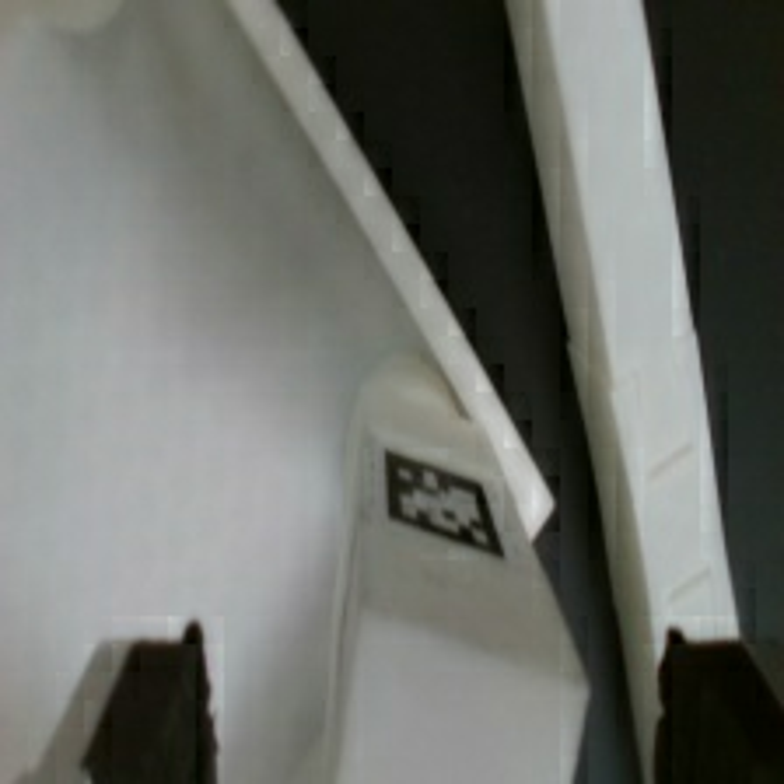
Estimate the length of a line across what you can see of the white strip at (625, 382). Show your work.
True size ~ 3.3 cm
Opposite edges: (577, 391), (701, 369)
Size in pixels = sqrt((701 - 577)**2 + (391 - 369)**2) = 126 px
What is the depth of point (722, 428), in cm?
16.5
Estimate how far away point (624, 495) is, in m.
0.140
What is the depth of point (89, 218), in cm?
14.5
